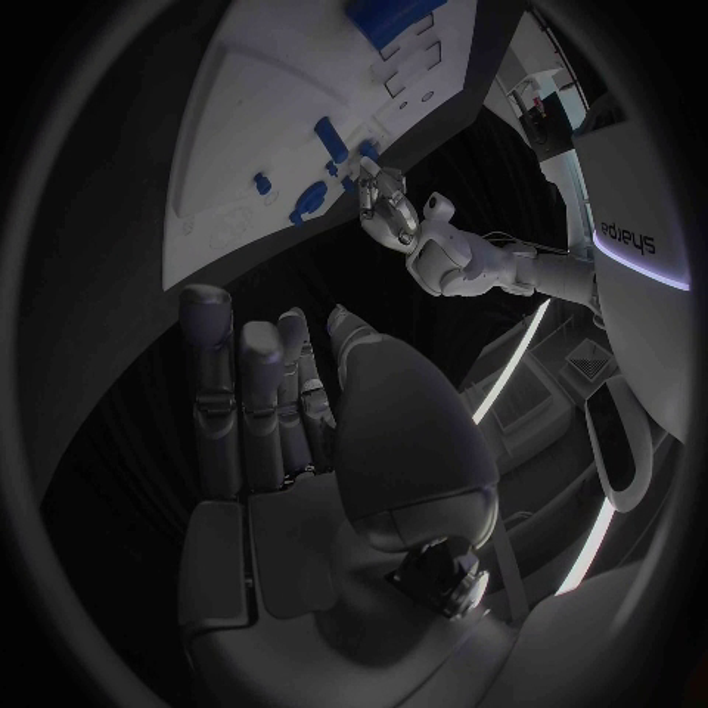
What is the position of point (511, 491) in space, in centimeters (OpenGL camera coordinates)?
(190.1, -129.6, -164.1)

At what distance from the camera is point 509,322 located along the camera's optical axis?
3.945 feet

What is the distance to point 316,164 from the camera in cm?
22.7

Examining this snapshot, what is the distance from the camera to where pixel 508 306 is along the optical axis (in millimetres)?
1139

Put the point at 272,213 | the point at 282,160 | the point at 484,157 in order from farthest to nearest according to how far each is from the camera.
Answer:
1. the point at 484,157
2. the point at 272,213
3. the point at 282,160

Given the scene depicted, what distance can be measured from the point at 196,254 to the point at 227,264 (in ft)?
0.35

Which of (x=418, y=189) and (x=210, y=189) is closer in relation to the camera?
(x=210, y=189)

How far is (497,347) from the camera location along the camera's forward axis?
8.198 feet

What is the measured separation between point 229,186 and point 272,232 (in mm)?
210

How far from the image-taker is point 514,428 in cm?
181.5

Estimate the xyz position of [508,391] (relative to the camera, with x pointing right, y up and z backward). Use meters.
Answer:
(2.050, -0.391, -2.047)

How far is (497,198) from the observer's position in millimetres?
906

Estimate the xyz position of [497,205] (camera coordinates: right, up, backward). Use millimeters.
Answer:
(956, 758, -921)

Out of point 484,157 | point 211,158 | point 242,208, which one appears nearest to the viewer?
point 211,158

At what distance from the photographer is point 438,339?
1216 millimetres

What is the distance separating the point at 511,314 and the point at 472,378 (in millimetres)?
1604

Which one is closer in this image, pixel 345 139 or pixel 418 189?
pixel 345 139

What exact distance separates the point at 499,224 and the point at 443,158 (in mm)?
531

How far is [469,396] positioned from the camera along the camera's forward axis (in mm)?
2464

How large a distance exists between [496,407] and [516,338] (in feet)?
3.21

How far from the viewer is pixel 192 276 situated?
8.54 inches

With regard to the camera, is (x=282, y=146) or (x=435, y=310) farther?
(x=435, y=310)

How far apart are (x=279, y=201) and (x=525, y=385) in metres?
2.91
